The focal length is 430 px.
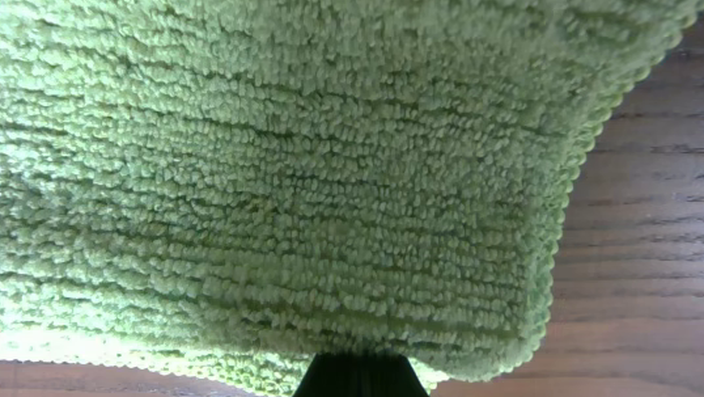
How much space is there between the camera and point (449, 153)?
0.231ft

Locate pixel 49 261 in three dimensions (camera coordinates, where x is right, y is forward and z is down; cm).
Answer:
(-5.1, 7.1, 1.1)

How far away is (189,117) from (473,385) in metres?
0.093

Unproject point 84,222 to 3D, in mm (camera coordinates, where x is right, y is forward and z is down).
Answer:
(-45, 71, 4)

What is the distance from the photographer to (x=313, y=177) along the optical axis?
0.233ft

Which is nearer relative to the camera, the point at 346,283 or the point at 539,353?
the point at 346,283

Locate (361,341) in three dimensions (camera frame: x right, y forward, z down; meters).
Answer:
(0.002, 0.078, 0.026)

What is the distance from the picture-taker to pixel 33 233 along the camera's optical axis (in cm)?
7.1

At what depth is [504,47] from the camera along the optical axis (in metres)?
0.063

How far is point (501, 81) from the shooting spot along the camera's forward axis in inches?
2.59

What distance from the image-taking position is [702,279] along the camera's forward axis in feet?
0.296

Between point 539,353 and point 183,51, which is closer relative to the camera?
point 183,51

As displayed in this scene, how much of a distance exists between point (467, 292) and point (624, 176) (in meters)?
0.036

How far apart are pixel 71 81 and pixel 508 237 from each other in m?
0.076

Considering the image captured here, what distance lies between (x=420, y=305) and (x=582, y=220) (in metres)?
0.037

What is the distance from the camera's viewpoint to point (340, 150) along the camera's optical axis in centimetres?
6.9

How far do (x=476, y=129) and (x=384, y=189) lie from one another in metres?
0.018

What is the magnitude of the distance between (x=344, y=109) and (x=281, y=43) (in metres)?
0.014

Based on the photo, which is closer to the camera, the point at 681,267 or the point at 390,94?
the point at 390,94

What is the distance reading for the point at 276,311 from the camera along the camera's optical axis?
0.240ft

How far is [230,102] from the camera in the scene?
0.067m
